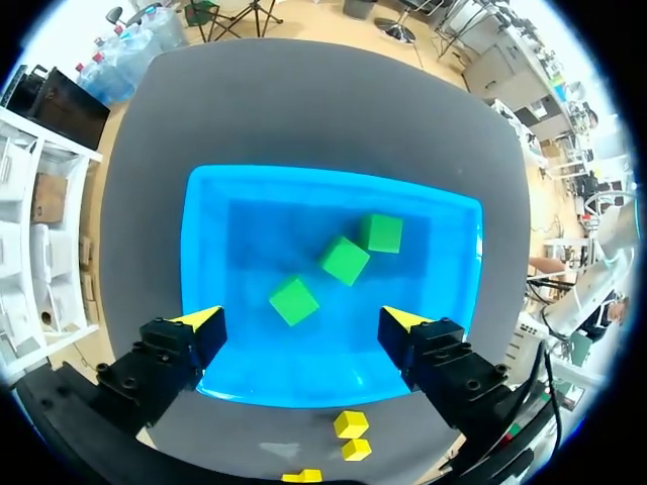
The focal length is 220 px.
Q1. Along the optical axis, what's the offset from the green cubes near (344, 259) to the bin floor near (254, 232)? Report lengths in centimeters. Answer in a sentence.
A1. The bin floor near (254, 232) is more remote from the camera than the green cubes near (344, 259) by 2.5 centimetres.

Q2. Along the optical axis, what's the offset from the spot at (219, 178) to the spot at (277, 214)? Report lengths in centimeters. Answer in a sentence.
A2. The spot at (277, 214) is more remote from the camera than the spot at (219, 178) by 6.6 centimetres.

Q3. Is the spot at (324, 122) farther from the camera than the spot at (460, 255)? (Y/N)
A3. Y

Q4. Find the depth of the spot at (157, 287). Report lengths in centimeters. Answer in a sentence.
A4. The spot at (157, 287) lies at roughly 18.3 centimetres from the camera.

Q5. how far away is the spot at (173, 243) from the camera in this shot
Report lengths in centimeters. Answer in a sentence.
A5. Seen from the camera, the spot at (173, 243) lies at a depth of 18.7 centimetres.

